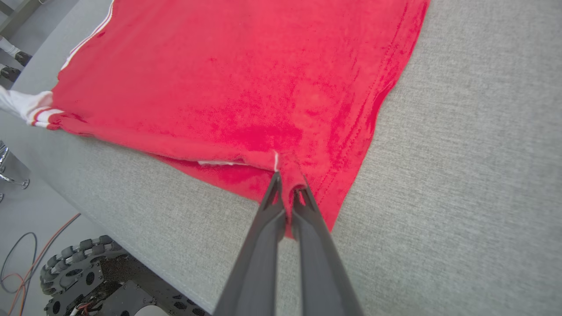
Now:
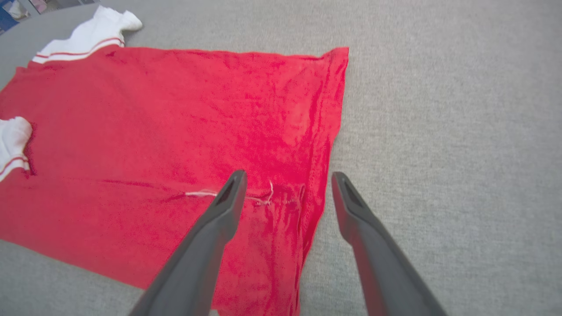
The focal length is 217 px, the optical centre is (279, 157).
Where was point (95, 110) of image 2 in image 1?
[183, 38]
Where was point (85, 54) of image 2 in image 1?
out of view
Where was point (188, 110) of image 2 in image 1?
[276, 40]
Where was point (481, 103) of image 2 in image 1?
out of view
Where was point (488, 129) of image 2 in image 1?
out of view
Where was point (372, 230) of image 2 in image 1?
on the gripper
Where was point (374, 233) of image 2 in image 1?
on the gripper
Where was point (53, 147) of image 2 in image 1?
[145, 71]
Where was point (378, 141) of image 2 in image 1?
[508, 89]
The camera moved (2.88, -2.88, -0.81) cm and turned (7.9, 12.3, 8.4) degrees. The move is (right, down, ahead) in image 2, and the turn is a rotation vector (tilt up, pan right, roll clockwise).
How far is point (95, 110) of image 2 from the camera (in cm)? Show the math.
In image 1: (183, 38)
Lens distortion: small
Corrected for the turn = (183, 38) rotated by (-7.9, -12.3, -8.4) degrees = (113, 81)
Parallax in y = 81 - 110 = -29 px
Pixels from centre = 81 - 157 = -76 px
Depth = (focal length * move down - pixels from centre * move ahead) / parallax = (217 * (-2.88) - (-76) * (-0.81)) / (-29) = (-624.96 - 61.56) / (-29) = -686.52 / (-29) = 23.7 cm
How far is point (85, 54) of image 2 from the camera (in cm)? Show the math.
In image 1: out of view, so can't triangulate
Depth: about 28.2 cm
